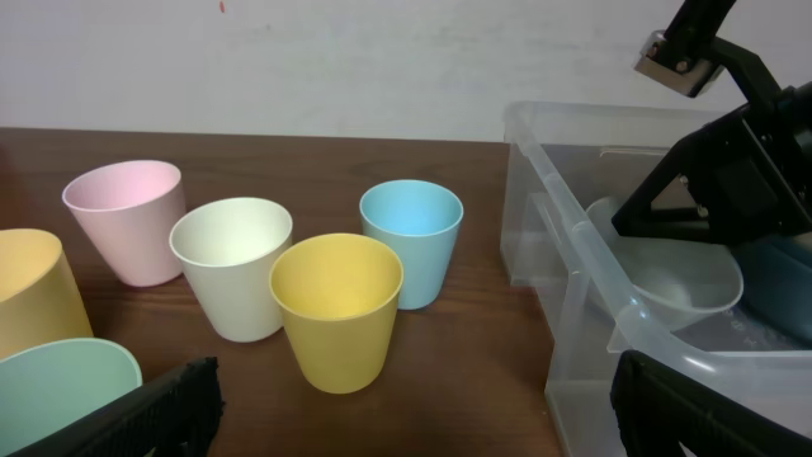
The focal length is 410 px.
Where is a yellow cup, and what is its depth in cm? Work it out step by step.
Position in the image: (336, 274)
Endpoints: (322, 237), (372, 379)
Apparent size = √((372 − 322)² + (379 − 237)²) = 151 px
True size ≈ 9.9 cm
Depth = focal length × true size / apparent size = 410 × 9.9 / 151 = 26.9 cm
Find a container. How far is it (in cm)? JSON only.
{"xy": [588, 150], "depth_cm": 36.0}
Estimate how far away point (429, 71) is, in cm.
55.2
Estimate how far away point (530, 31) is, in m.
0.53
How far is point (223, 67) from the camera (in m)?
0.54
